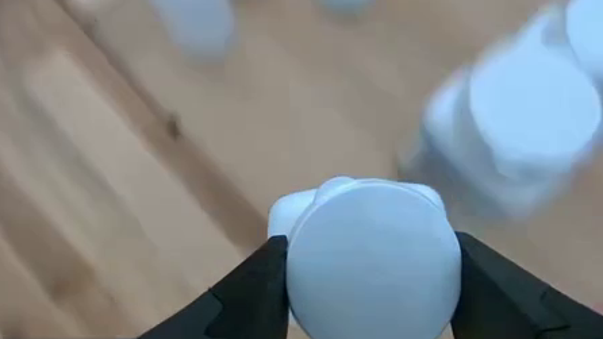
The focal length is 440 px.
what's the real distance the spot at pixel (214,41) to the spot at pixel (271,330)
Measure in centimeters. Number only.
16.8

How far into the scene is the spot at pixel (391,87), counting from the camera in centimeters? Number only.
21.0

How far from the camera would you say the spot at pixel (433,180) is in centimeters? Number only.
16.8

Is the spot at pixel (291,46) nearer to the point the photo was taken from than the spot at pixel (573,281)? (Y/N)
N

